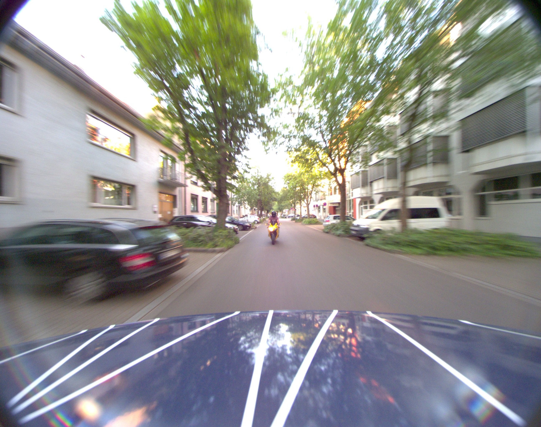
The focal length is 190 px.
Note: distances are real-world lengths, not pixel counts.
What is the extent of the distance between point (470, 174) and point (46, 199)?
20321 millimetres

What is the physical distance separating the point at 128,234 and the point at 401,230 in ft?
30.9

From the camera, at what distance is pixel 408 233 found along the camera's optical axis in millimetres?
7912

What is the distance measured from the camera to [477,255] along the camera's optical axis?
630 cm

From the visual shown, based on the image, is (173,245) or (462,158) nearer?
(173,245)

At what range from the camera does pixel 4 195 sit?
7612mm

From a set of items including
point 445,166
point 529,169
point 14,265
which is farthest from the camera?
point 445,166

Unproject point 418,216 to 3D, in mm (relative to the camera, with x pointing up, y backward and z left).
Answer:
(-60, -11587, -8960)

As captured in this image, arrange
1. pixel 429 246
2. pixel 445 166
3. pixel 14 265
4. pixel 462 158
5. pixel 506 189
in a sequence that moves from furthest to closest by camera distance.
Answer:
pixel 445 166 > pixel 462 158 > pixel 506 189 > pixel 429 246 > pixel 14 265

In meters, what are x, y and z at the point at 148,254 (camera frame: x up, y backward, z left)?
(-0.73, -3.57, 2.32)

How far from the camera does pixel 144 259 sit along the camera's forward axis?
3414 mm

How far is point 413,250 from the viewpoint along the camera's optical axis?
7.07 metres

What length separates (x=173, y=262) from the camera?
411 cm

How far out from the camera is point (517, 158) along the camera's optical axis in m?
7.77

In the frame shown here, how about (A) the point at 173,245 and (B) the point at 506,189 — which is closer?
(A) the point at 173,245

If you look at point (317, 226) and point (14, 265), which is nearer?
point (14, 265)

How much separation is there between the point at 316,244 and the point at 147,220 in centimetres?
1151

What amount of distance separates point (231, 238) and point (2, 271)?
6.89 meters

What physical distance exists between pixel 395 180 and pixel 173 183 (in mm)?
18644

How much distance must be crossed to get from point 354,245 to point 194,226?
9593 mm

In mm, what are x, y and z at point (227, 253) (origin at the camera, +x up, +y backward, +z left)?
(-1655, -8256, 1932)

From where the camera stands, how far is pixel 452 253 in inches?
256

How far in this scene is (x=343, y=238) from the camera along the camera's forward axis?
1249 centimetres
